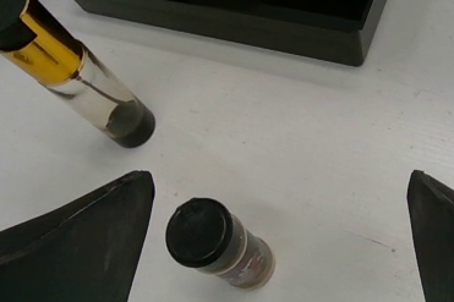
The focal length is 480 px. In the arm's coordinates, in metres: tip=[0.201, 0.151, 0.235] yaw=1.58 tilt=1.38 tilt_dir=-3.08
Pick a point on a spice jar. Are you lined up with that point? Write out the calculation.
Spice jar: pixel (219, 245)
Spot straight below the gripper: (356, 296)
Offset right in the image ≈ -0.065 m
Offset up in the image ≈ 0.014 m
Image right, in the arm's axes = (cos(yaw), sin(yaw)) = (cos(1.58), sin(1.58)) = (-0.009, 1.000)
Image up, in the arm's axes = (-sin(yaw), cos(yaw)) = (-1.000, -0.009)
Move = offset right * image right + offset up * image up = -0.065 * (-0.009, 1.000) + 0.014 * (-1.000, -0.009) = (-0.013, -0.065) m
Target = tip + move = (0.201, 0.151) + (-0.013, -0.065) = (0.188, 0.086) m
Length of the move = sqrt((-0.013)^2 + (-0.065)^2) = 0.066 m
Lined up (within 0.02 m)? 0.066 >= 0.02, so no
